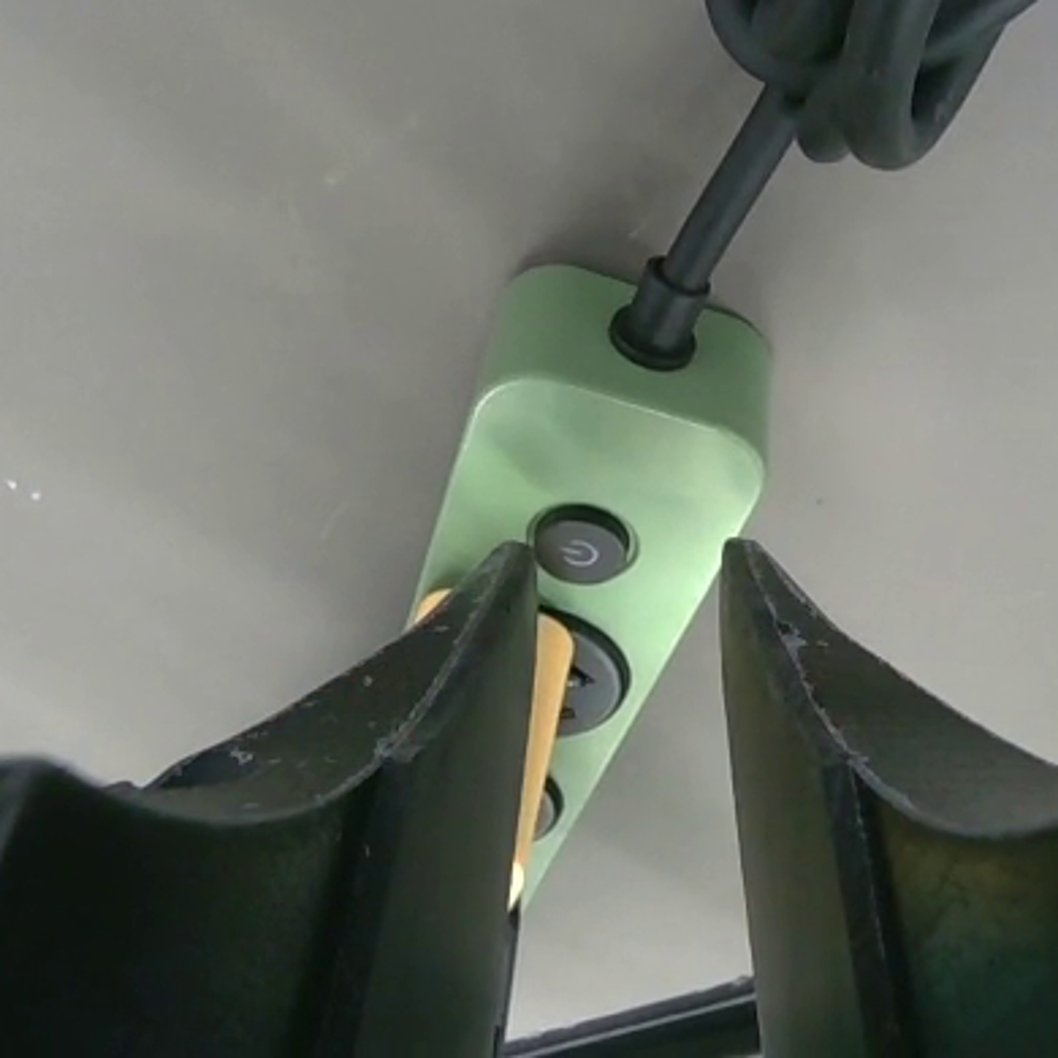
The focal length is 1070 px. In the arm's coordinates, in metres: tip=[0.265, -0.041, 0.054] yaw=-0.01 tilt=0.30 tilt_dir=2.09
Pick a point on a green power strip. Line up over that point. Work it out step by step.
Green power strip: pixel (609, 462)
Spot straight below the gripper: (643, 492)
Gap right in the picture: about -0.005 m
Gap up in the picture: about 0.005 m
Picture right, in the arm's axes = (cos(yaw), sin(yaw)) = (cos(-0.01), sin(-0.01)) = (1.000, -0.010)
Picture up, in the arm's axes = (-sin(yaw), cos(yaw)) = (0.010, 1.000)
Move = gap right * picture right + gap up * picture up = -0.005 * (1.000, -0.010) + 0.005 * (0.010, 1.000) = (-0.005, 0.005) m
Target = tip + move = (0.265, -0.041) + (-0.005, 0.005) = (0.260, -0.036) m
Distance to move = sqrt((-0.005)^2 + 0.005^2) = 0.007 m
Lined up to begin with (within 0.02 m)? 0.007 < 0.02, so yes
